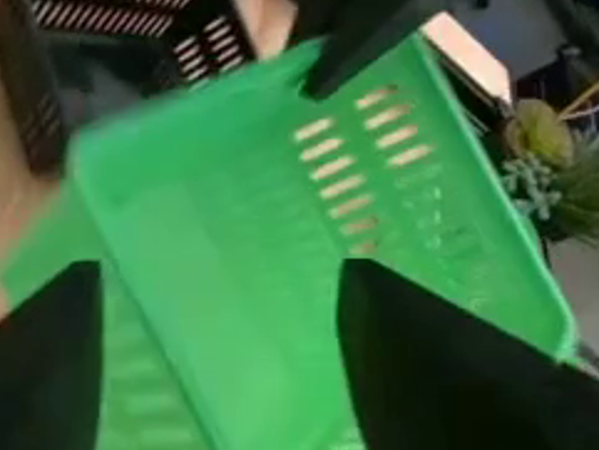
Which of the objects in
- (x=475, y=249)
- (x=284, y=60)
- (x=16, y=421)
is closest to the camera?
(x=16, y=421)

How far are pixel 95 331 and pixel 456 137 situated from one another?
0.569ft

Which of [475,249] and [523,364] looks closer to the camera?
[523,364]

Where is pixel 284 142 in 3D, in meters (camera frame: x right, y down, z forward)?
(-0.005, -0.025, 0.250)

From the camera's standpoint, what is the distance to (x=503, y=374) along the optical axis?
0.256ft

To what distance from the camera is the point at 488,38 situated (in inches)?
128.09

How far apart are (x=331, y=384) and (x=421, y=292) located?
0.165 m

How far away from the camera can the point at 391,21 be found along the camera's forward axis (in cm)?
20.2

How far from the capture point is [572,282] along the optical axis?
9.520 ft

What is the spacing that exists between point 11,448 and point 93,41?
0.396 meters

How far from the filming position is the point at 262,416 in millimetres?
234

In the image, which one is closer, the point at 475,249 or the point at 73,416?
the point at 73,416

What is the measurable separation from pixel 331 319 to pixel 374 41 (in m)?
0.095

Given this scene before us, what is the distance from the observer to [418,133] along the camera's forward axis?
9.75 inches

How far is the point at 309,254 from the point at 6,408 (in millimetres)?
197

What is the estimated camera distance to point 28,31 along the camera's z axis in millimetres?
341

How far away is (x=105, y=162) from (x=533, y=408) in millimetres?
102

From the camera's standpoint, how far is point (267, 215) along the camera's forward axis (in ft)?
0.806

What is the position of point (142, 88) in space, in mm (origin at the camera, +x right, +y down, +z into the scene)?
(-88, -77, 445)

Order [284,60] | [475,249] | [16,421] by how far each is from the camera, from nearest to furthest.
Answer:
1. [16,421]
2. [284,60]
3. [475,249]

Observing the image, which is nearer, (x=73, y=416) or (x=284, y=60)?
(x=73, y=416)

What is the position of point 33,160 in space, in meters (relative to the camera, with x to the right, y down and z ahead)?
(-0.123, -0.029, 0.358)

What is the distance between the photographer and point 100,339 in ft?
0.303
